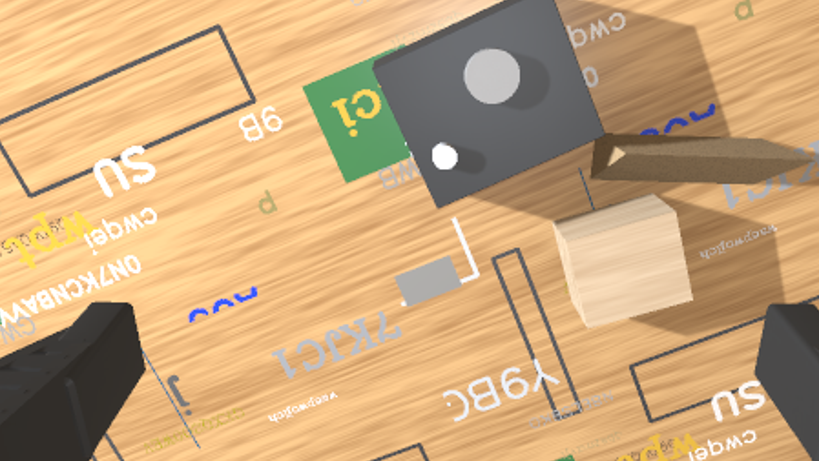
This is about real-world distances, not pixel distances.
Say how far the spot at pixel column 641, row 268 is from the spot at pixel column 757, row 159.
3in

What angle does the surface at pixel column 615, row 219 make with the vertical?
2°

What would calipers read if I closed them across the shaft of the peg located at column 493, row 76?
1in

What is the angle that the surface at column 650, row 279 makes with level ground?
0°

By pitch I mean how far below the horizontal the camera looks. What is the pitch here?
70°

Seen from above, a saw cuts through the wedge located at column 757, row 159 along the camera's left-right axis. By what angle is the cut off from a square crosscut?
84°

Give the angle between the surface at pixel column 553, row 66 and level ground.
0°

